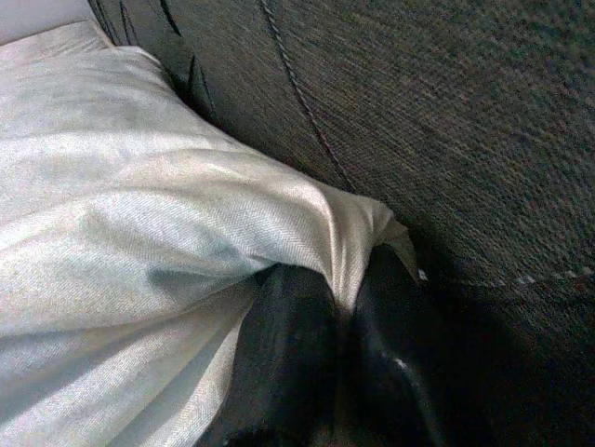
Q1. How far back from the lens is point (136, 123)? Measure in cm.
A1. roughly 13.8 cm

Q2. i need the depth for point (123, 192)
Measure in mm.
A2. roughly 83 mm

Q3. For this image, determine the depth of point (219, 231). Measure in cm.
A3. roughly 7.4 cm

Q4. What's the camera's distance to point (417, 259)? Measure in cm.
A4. roughly 10.4 cm

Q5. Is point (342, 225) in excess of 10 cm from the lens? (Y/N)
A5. N

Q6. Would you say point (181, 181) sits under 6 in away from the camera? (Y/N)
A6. Y

